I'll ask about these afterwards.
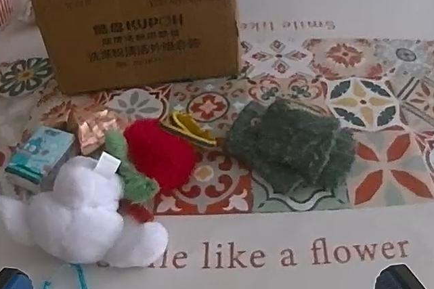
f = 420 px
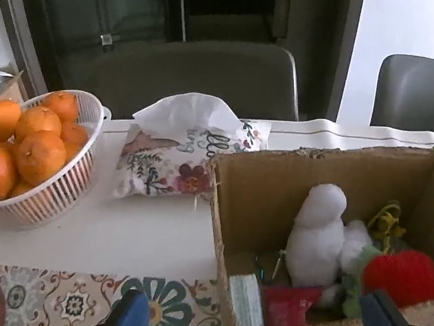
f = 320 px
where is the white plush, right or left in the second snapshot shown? right
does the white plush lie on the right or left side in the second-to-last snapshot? left
